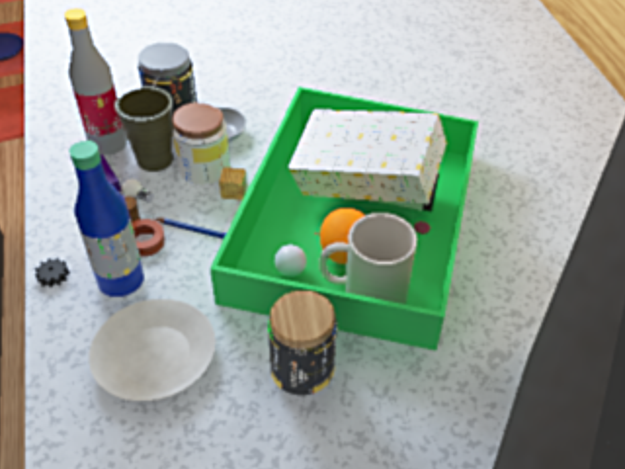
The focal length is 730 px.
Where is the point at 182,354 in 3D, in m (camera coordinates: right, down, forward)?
(-0.159, 0.149, 0.932)

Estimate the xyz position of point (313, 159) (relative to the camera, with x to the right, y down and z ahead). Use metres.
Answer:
(0.003, -0.107, 1.037)

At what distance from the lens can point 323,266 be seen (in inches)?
37.40

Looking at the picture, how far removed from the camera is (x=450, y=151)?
1.195 m

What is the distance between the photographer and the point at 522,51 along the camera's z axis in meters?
1.412

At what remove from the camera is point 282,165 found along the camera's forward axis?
117.0cm

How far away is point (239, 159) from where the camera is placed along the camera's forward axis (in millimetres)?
1183

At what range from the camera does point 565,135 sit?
123.7 centimetres

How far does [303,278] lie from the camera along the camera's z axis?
39.97 inches

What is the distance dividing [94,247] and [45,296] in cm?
12.8

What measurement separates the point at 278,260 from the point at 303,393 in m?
0.193

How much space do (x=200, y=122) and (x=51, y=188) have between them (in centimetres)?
24.7

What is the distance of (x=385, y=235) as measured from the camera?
966mm

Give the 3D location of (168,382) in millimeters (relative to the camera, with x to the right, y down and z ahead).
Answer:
(-170, 177, 903)

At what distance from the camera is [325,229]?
39.14 inches
